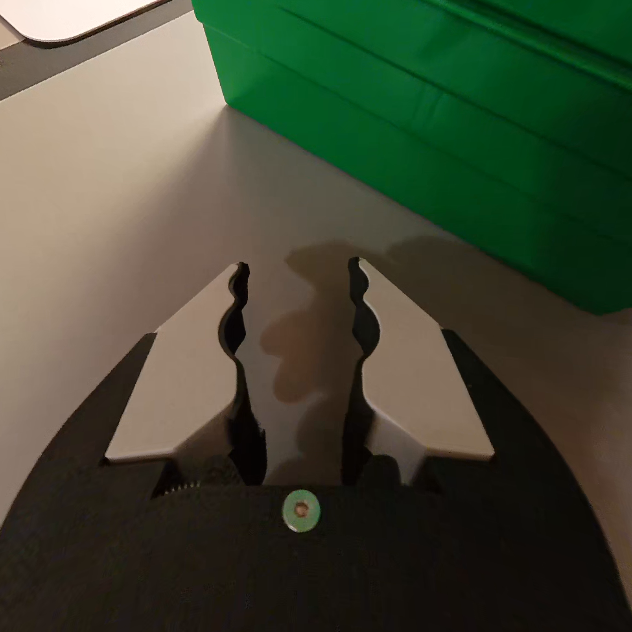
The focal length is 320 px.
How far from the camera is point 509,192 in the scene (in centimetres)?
14.1

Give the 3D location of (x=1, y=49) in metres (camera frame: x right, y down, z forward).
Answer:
(-0.227, -0.193, 0.205)

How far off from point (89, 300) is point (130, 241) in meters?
0.039

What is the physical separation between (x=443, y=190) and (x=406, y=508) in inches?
6.05

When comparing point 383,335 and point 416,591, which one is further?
point 383,335

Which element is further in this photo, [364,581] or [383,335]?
[383,335]

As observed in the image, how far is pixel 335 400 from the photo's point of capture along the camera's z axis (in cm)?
15.6

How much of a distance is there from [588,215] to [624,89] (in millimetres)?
51

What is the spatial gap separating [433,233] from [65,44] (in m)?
0.298

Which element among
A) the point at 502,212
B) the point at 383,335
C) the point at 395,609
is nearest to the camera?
the point at 395,609

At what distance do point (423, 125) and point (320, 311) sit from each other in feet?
0.322

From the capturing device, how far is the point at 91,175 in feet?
0.593

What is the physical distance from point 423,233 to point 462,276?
0.033 metres

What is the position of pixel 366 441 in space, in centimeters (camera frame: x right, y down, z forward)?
(1.2, 2.8, 7.6)

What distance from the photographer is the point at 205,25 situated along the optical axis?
0.158m

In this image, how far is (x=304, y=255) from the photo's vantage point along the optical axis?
0.178 meters

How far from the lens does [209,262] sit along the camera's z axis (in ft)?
0.562

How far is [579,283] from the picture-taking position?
0.167 m

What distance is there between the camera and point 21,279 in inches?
6.20

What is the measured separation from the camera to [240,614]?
43 mm

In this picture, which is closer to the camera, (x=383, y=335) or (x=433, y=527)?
(x=433, y=527)

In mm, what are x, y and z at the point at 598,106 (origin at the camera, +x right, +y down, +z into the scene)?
(87, -65, 98)

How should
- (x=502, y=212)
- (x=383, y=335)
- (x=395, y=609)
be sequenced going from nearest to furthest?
1. (x=395, y=609)
2. (x=383, y=335)
3. (x=502, y=212)
